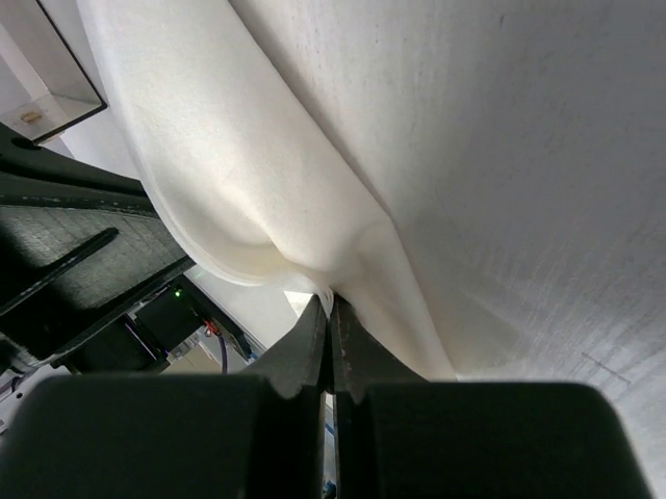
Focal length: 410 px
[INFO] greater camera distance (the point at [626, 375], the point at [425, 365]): point at [425, 365]
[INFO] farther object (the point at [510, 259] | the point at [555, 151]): point at [510, 259]
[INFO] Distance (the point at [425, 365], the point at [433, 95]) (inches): 4
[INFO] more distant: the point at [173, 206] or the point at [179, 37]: point at [173, 206]
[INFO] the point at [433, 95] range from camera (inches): 3
